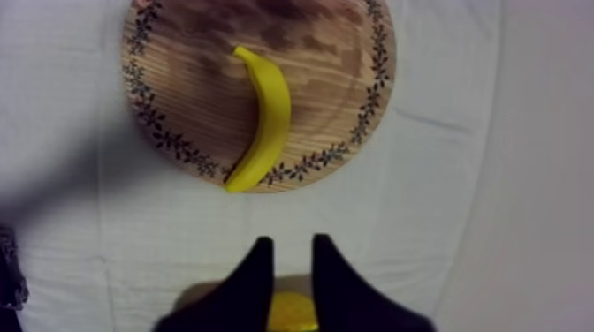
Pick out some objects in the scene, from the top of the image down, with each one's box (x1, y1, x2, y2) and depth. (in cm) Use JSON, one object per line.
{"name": "round wooden board", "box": [122, 0, 396, 192], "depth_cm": 32.9}
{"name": "yellow banana", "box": [226, 46, 292, 192], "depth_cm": 32.3}

